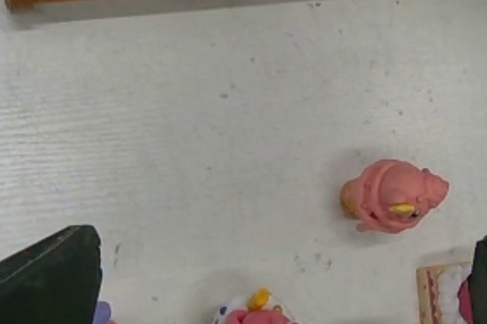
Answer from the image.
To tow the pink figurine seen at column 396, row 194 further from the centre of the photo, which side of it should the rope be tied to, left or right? right
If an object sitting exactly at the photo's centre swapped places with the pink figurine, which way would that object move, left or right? right
